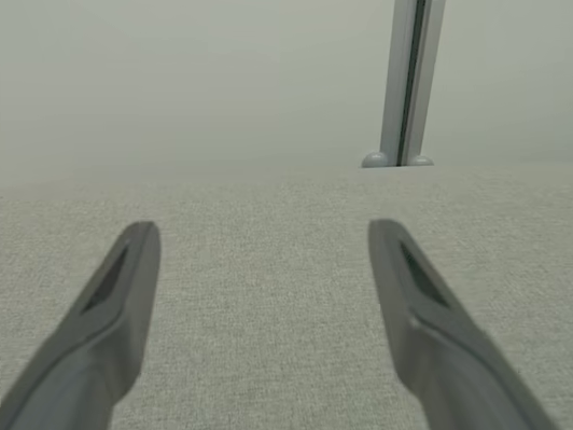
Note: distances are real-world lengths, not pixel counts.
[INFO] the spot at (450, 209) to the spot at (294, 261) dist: 14.3 cm
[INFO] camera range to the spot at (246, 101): 77.1 cm
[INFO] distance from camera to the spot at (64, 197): 45.0 cm
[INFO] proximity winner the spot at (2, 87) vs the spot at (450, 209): the spot at (450, 209)
